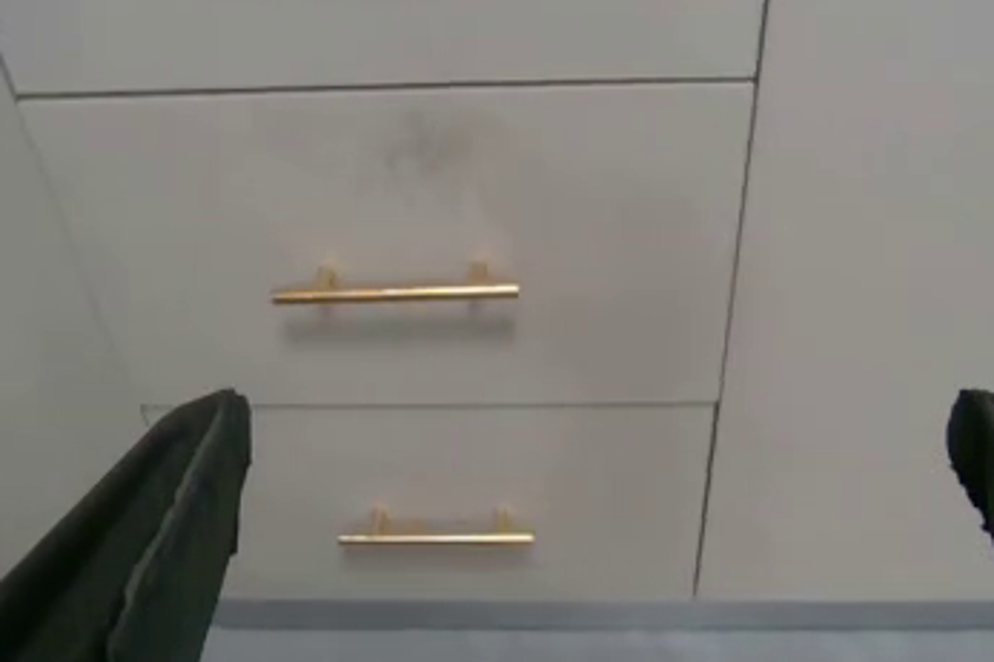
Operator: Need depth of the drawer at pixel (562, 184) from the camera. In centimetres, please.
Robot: Around 56 centimetres.
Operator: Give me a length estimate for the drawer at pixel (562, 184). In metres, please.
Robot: Around 0.42 metres.
